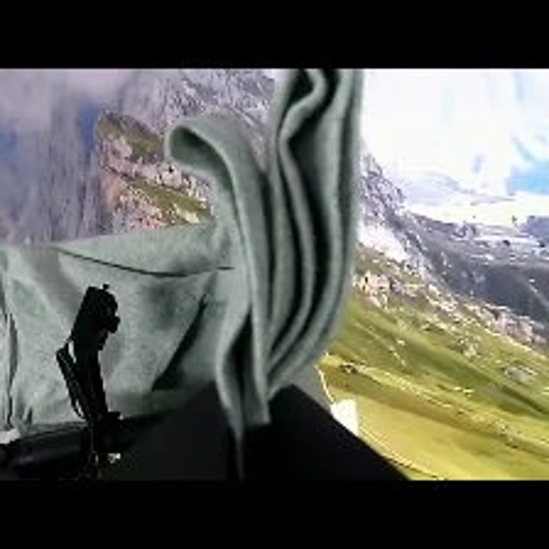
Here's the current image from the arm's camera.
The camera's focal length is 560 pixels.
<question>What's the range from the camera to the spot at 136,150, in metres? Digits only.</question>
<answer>0.574</answer>
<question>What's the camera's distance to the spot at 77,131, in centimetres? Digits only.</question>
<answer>60.5</answer>
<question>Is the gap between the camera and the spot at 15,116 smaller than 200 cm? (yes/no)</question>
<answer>Yes.</answer>
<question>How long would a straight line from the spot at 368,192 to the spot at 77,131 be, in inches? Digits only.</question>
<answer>12.7</answer>
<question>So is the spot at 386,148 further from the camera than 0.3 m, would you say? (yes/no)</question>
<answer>Yes.</answer>
